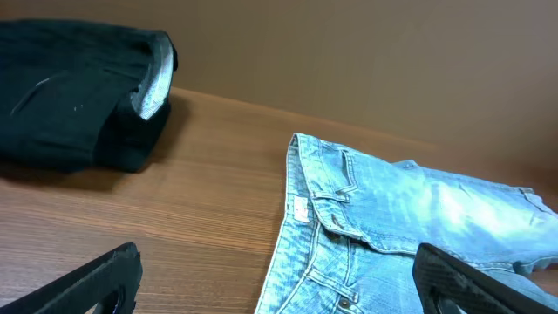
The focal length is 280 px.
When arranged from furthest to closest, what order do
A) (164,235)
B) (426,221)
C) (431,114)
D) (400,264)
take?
1. (431,114)
2. (426,221)
3. (400,264)
4. (164,235)

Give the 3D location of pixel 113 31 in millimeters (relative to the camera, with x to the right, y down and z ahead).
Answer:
(-263, -199, 444)

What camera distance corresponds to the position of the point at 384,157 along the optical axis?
0.556 metres

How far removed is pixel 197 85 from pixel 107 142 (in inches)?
11.22

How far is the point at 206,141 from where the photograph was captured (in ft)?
1.446

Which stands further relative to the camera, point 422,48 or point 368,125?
point 368,125

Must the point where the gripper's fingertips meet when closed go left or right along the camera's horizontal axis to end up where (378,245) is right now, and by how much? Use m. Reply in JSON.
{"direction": "right", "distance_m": 0.115}

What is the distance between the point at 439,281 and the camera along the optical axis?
8.1cm

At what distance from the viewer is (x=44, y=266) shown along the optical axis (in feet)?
0.751

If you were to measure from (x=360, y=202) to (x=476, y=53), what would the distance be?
430 mm

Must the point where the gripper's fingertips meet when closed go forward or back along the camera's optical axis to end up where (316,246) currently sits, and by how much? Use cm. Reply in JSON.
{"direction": "forward", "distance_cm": 21.1}

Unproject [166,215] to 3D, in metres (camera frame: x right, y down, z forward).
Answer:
(-0.122, 0.062, 0.305)

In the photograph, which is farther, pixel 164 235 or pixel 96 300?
pixel 164 235

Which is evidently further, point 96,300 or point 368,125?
point 368,125

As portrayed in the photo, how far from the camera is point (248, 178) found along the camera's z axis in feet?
1.287

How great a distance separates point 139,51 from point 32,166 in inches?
9.08

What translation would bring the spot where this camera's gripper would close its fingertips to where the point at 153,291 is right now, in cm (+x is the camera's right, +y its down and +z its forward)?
(-10.5, 7.9, 14.0)

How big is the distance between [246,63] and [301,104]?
14.3 cm

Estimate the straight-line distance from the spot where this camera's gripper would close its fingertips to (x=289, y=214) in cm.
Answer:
24.4

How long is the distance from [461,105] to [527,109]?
156 mm

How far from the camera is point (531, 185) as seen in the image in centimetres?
63.2

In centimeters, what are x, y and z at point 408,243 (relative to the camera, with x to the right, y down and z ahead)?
(15.5, 10.4, 34.0)

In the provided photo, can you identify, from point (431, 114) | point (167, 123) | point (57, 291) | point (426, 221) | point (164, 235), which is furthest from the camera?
point (431, 114)

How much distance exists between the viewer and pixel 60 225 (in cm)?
26.2

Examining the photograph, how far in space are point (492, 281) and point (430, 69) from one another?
0.602 metres

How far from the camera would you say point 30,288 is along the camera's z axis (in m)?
0.214

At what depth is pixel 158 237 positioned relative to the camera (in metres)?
0.278
